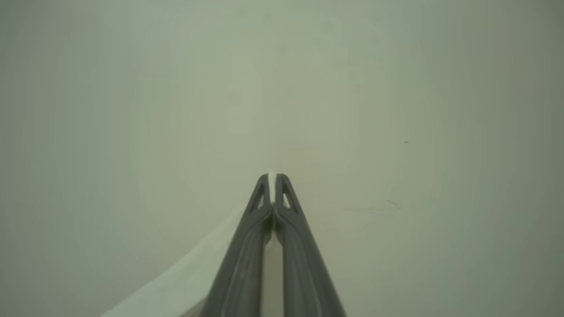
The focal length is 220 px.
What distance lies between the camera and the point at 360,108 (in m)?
0.380

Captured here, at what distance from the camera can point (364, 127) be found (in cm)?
37.9

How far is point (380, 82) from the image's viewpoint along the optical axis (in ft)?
1.225

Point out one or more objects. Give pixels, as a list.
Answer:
- white panel (185,277)
